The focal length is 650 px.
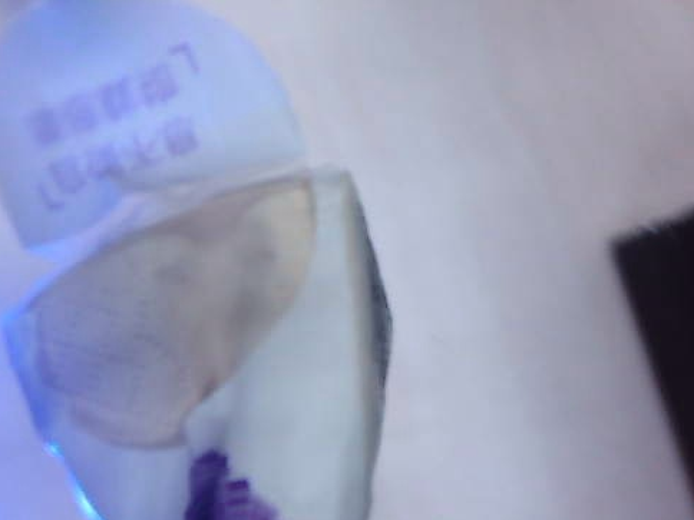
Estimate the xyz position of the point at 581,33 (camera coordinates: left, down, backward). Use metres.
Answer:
(-0.110, -0.107, -0.315)

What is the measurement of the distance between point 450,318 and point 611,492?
0.09 metres

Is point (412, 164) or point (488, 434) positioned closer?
point (488, 434)

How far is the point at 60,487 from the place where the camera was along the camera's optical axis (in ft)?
0.82

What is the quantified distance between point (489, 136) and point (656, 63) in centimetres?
8.9

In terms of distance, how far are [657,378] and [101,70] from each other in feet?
0.81

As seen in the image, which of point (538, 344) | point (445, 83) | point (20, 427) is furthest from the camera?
point (445, 83)

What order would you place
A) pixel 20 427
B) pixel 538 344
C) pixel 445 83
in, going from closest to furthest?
pixel 20 427 → pixel 538 344 → pixel 445 83

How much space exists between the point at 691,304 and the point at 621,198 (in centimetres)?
6.1

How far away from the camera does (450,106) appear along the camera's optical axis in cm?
30.2

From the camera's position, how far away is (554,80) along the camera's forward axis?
0.31 meters

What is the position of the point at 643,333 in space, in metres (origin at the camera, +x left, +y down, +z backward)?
(-0.124, 0.031, -0.280)

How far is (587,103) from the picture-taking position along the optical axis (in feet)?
1.01

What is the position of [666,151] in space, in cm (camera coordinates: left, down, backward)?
(-14.5, -4.9, -30.4)

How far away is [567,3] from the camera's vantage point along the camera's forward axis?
0.32 meters

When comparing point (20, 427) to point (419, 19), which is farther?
point (419, 19)

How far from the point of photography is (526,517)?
0.26 meters

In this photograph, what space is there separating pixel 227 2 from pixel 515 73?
13.8 centimetres

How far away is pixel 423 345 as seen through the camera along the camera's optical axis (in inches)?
10.85

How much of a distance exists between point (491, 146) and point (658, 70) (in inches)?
3.54

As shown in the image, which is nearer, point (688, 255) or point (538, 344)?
point (688, 255)

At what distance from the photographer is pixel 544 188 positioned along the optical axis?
296 mm

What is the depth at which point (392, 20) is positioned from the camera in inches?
12.20
